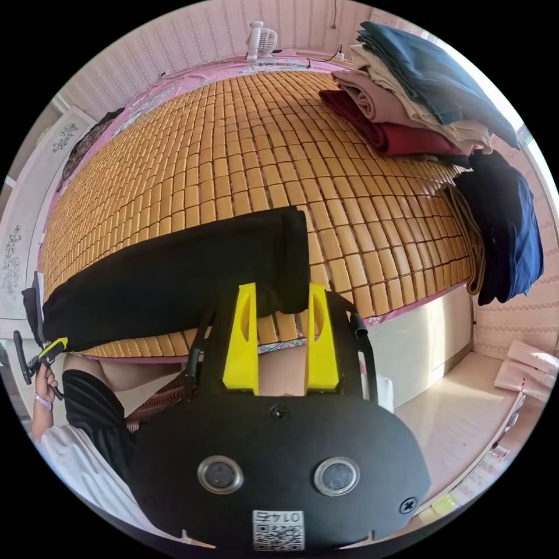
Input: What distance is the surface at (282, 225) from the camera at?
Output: approximately 19.1 cm
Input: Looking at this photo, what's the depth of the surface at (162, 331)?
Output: approximately 18.5 cm
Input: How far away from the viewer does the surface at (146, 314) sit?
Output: approximately 18.2 cm
